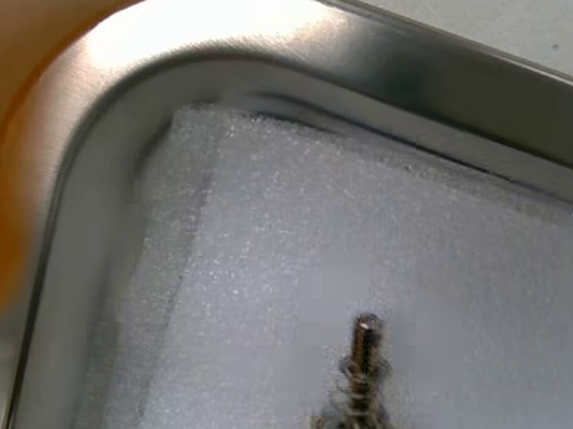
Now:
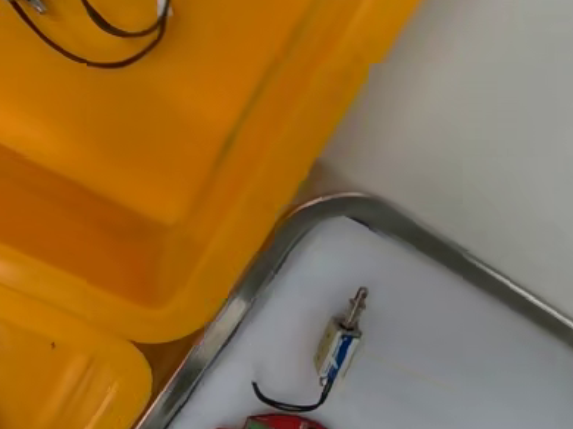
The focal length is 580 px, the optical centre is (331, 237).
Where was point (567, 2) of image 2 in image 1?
out of view
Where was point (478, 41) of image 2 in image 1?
out of view
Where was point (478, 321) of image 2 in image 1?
out of view
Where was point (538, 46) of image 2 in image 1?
out of view
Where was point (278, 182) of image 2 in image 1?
out of view
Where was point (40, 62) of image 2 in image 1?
out of view
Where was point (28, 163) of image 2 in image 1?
out of view
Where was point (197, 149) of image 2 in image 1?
out of view
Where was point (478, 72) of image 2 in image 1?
out of view
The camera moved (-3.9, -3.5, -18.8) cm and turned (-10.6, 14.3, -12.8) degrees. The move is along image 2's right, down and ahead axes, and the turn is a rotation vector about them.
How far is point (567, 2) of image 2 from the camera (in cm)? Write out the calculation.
Match in image 1: out of view, so can't triangulate
Depth by eye ~ 26.2 cm
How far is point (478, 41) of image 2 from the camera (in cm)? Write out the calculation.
Match in image 1: out of view, so can't triangulate
Depth by eye ~ 26.4 cm
